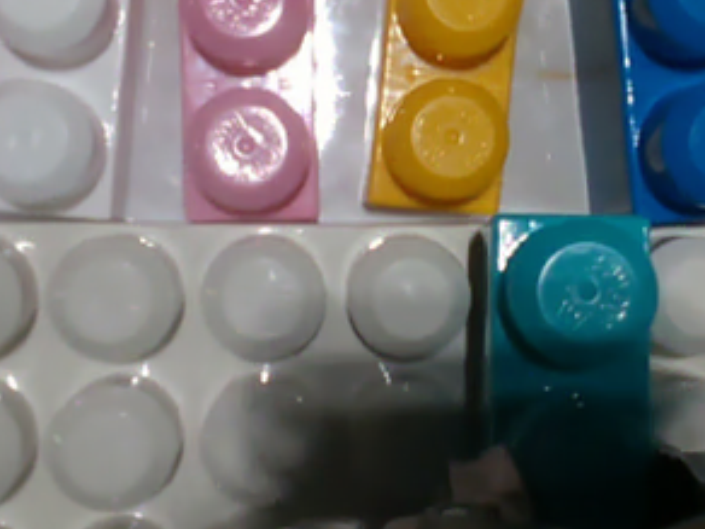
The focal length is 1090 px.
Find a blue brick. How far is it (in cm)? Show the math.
Position in the image: (573, 276)
Opposite edges: (484, 379), (648, 385)
Size in the image = sqrt((648 - 484)**2 + (385 - 379)**2) = 164 px
Real size ~ 3.0 cm
Depth = focal length * real size / size in the image = 1090 * 3.0 / 164 = 19.9 cm
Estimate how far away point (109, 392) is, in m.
0.236
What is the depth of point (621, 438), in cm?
19.9
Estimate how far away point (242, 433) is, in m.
0.239
